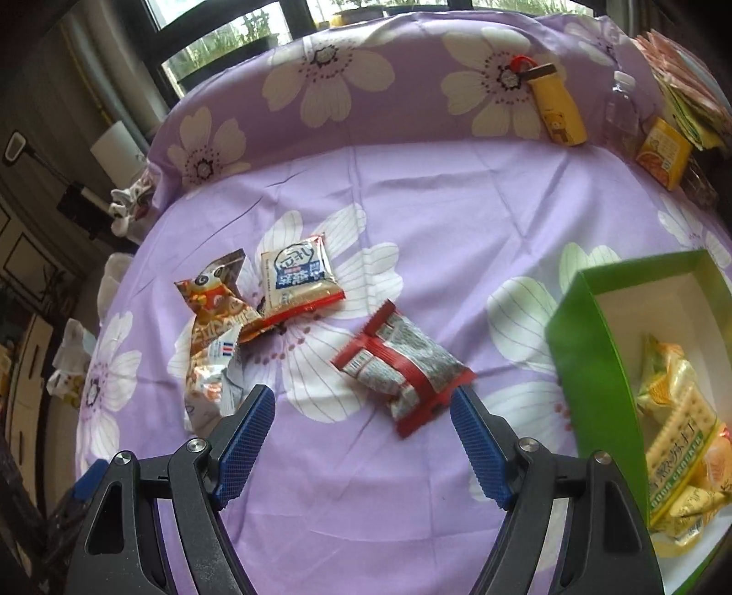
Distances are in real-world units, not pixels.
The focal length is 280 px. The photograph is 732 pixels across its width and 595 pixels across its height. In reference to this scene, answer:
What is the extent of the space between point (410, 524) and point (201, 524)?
0.147m

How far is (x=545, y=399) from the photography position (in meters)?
0.160

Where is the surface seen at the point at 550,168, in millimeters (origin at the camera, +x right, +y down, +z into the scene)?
(238, -185, 268)

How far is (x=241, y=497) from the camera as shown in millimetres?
168

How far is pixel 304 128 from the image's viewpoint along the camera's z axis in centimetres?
39.8

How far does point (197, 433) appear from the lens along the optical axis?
0.200 metres

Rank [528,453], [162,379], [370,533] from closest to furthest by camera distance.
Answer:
[528,453]
[370,533]
[162,379]

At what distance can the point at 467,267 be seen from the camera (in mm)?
228

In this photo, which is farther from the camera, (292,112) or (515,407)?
(292,112)

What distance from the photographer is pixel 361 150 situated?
0.361 metres

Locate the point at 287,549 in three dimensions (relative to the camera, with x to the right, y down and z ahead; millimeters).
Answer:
(-54, 167, 142)

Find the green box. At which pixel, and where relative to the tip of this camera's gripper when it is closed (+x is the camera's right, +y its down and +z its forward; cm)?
(590, 362), offset (12.9, -0.9, -0.8)

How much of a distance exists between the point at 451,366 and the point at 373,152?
0.317 meters

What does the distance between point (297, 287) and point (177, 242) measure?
10.36 inches

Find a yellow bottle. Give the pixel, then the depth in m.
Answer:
(558, 110), 0.267 m

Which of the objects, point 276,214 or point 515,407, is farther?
point 276,214

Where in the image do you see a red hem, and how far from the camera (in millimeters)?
(311,306), 235 millimeters

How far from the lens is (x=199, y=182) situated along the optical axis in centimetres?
48.3

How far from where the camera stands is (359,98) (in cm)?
35.3

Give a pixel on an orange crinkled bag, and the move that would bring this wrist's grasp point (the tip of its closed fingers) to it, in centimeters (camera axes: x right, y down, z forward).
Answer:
(215, 302), offset (-12.6, -4.6, 8.6)

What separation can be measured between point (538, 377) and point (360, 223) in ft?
0.711

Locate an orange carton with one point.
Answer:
(664, 154)
